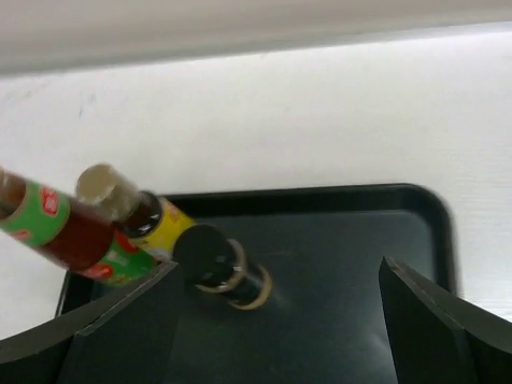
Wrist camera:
The left/right displacement of the tray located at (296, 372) relative to the tool tip is 0.7cm right.
Measured along the approach axis, the fingertips are short of the tray by 3.8cm.
